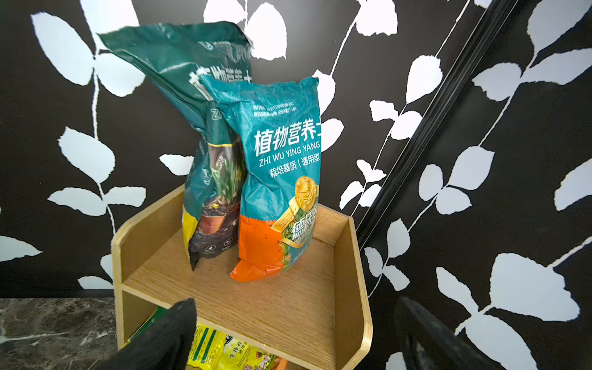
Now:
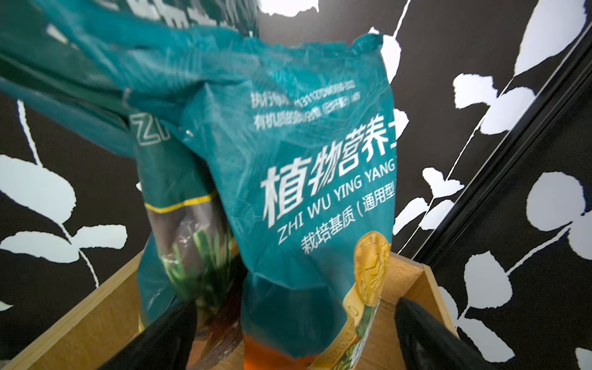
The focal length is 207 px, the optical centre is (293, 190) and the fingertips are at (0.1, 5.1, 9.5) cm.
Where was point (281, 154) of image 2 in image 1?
[261, 126]
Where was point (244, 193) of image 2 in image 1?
[249, 138]
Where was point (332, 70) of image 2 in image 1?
[284, 97]
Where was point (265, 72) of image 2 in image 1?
[257, 97]
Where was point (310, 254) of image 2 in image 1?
[273, 177]
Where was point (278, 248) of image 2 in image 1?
[259, 168]
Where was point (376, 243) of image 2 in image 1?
[308, 182]
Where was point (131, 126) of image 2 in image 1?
[209, 113]
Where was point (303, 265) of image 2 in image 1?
[270, 179]
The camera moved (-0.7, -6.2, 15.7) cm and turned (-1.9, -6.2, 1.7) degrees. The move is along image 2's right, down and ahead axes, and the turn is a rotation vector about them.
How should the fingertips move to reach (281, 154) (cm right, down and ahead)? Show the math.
Match in image 1: (261, 126)
Lens distortion: small, but non-square pixels can throw off triangulation
Estimated depth: about 8.5 cm
Right of the camera = (x - centre x) * depth / focal length = (281 - 293) * 8.5 / 207 = -0.5 cm
Down from the camera = (y - centre y) * depth / focal length = (154 - 190) * 8.5 / 207 = -1.5 cm
From the fingertips = (right, down, depth) - fingertips = (-0.5, -1.5, 8.5) - (0.1, 5.1, 9.5) = (-0.6, -6.6, -1.0) cm
Between the fingers? no
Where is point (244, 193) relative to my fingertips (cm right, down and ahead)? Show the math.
Match in image 1: (249, 138)
Lens distortion: small, but non-square pixels can throw off triangulation
Estimated depth: about 8.0 cm
Right of the camera = (x - centre x) * depth / focal length = (244 - 293) * 8.0 / 207 = -1.9 cm
Down from the camera = (y - centre y) * depth / focal length = (193 - 190) * 8.0 / 207 = 0.1 cm
From the fingertips = (right, down, depth) - fingertips = (-1.9, 0.1, 8.0) - (0.1, 5.1, 9.5) = (-2.0, -5.0, -1.5) cm
Between the fingers? no
